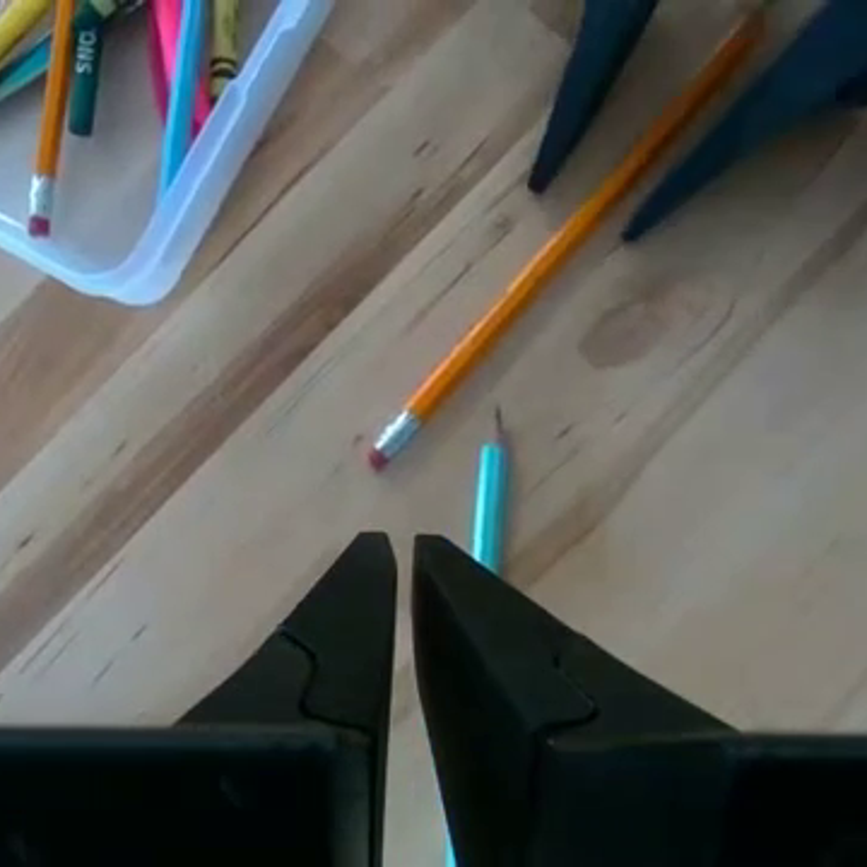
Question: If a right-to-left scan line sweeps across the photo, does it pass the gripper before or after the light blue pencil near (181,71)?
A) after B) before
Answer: B) before

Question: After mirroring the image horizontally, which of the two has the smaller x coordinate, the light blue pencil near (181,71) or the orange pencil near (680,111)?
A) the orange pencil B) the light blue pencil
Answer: A) the orange pencil

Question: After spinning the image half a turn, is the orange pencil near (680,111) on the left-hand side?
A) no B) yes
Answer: B) yes

